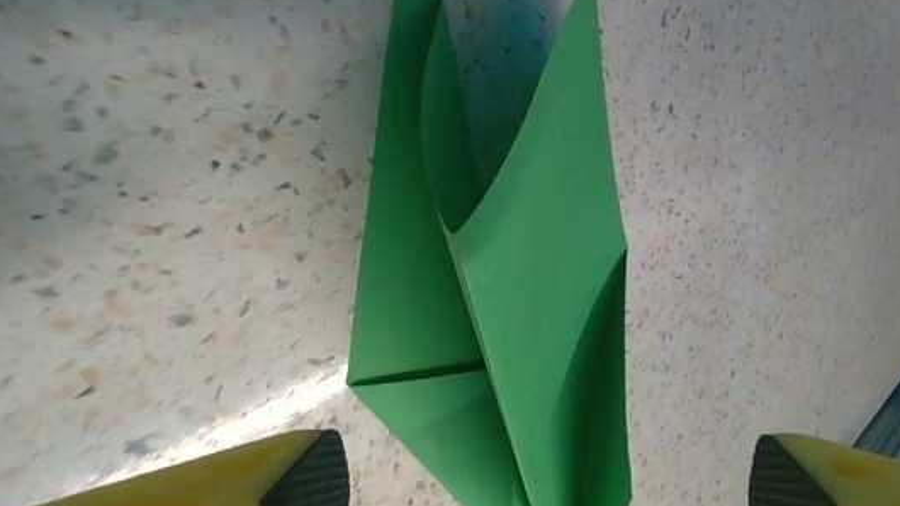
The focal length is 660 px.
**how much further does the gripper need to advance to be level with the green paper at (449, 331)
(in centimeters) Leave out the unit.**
8.1

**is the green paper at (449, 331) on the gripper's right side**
no

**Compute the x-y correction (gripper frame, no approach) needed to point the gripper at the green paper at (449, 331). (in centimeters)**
left: 2.7; down: 3.7

